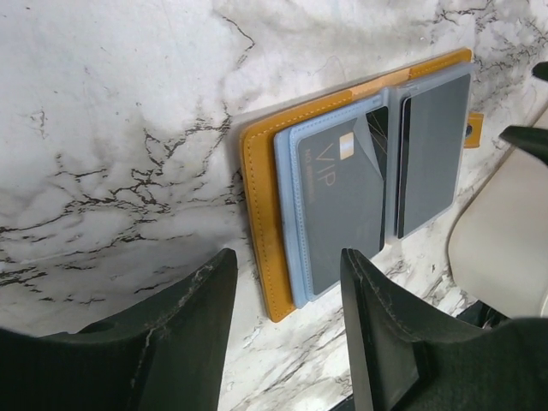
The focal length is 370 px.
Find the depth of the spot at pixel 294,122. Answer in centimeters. Depth: 14.4 centimeters.
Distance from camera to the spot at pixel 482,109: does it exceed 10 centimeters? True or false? true
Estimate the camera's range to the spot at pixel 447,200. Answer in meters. Depth: 0.230 meters.
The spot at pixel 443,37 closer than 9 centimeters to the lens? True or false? false
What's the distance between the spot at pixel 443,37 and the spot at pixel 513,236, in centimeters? Looks like 15.5 centimeters.
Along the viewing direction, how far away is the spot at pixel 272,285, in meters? 0.174 meters, roughly.
